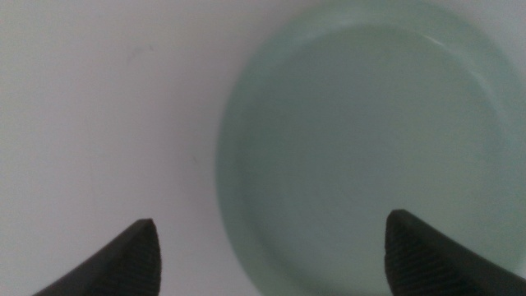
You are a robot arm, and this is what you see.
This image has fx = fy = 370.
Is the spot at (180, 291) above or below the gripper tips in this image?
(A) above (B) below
(B) below

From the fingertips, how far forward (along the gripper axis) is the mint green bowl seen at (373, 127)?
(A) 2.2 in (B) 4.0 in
(B) 4.0 in

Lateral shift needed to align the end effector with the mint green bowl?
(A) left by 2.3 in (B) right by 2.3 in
(B) right by 2.3 in

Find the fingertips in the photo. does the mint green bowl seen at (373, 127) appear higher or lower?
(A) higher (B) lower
(A) higher

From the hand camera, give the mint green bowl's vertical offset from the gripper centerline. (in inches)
up by 0.1 in

